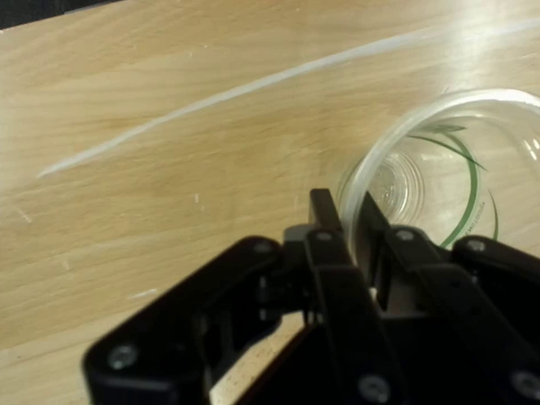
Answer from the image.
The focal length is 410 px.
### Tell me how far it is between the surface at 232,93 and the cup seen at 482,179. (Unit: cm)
Approx. 15.4 centimetres

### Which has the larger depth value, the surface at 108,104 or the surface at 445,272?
The surface at 108,104

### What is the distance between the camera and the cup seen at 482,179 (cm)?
Approx. 24.1 centimetres

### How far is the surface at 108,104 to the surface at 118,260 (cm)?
Approx. 8.4 centimetres

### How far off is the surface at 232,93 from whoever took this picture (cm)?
Approx. 22.5 centimetres

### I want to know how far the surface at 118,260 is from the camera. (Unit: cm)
Approx. 22.7 centimetres

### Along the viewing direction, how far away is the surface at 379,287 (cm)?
Approx. 12.9 centimetres

